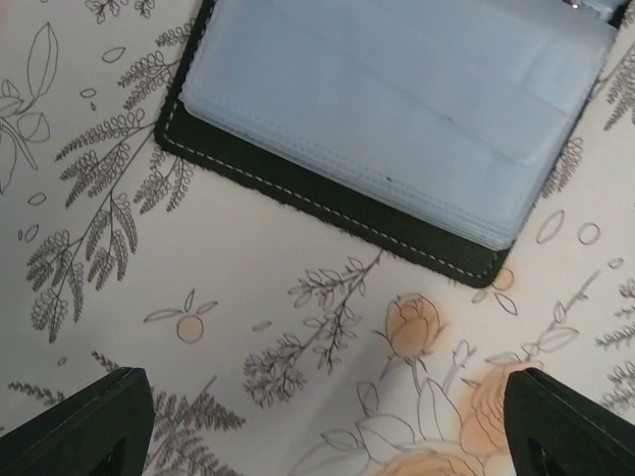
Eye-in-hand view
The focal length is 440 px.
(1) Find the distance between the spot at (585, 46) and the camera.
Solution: About 11.5 cm.
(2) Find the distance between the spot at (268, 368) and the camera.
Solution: About 13.1 cm.
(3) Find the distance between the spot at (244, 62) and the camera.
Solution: About 12.0 cm.
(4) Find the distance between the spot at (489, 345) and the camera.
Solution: About 12.9 cm.
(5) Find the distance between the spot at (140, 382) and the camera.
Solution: About 9.1 cm.
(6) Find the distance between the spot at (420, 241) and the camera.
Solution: About 12.4 cm.
